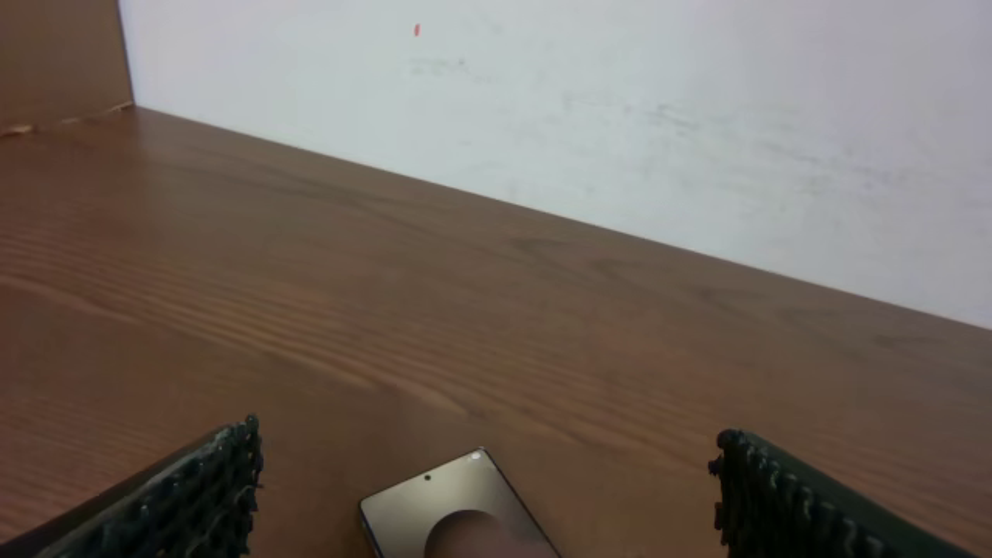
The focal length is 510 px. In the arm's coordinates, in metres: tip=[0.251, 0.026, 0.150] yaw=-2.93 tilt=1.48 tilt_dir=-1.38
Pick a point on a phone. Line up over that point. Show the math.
Phone: pixel (453, 513)
Where the gripper would land: below the picture
Gap right in the picture ≈ 0.011 m
Gap up in the picture ≈ 0.090 m
Picture right, in the arm's axes = (cos(yaw), sin(yaw)) = (cos(-2.93), sin(-2.93)) = (-0.978, -0.210)
Picture up, in the arm's axes = (-sin(yaw), cos(yaw)) = (0.210, -0.978)
Move = gap right × picture right + gap up × picture up = 0.011 × (-0.978, -0.210) + 0.090 × (0.210, -0.978) = (0.008, -0.090) m
New position = tip + move = (0.251, 0.026) + (0.008, -0.090) = (0.259, -0.064) m
Length of the move = √(0.008² + (-0.090)²) = 0.090 m
Lined up already (within 0.02 m)? 0.090 ≥ 0.02, so no
